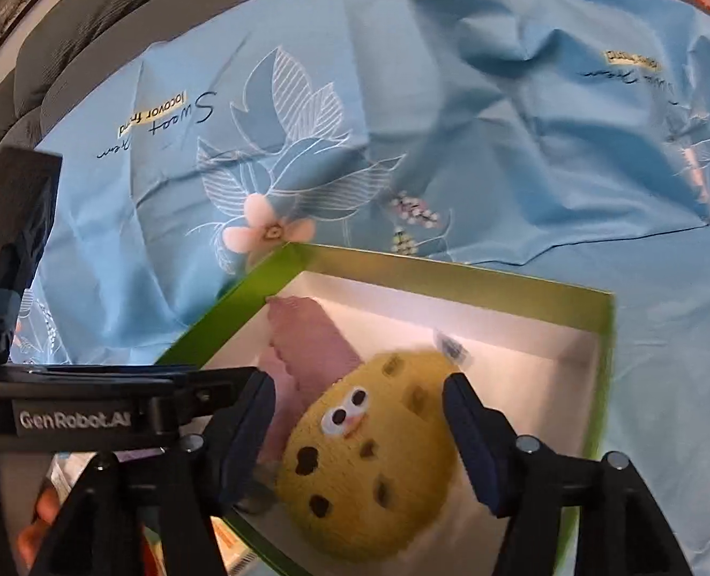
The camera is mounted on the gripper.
Prompt: Compute the depth of the green box at (231, 315) in camera coordinates. Report lengths in m.
Response: About 0.26 m

Prompt: How far off is point (532, 403) from the green box at (231, 315) in m?
Response: About 0.24 m

Prompt: Which is farther away in this picture, point (532, 403) or point (617, 478)?
Response: Point (532, 403)

Prompt: For this image, determine the depth of point (304, 132). Report lengths in m.
Response: About 0.25 m

Prompt: depth from camera for point (431, 306)
Report lengths in m.
Response: About 0.25 m

Prompt: Point (514, 318) closer than 0.4 m to the lens? Reply YES or NO.
Response: YES

Prompt: Is point (629, 281) more than 0.15 m from where the picture was taken? Reply YES or NO.
Response: YES

Prompt: Depth of point (230, 104) from the viewer in m?
Response: About 0.25 m

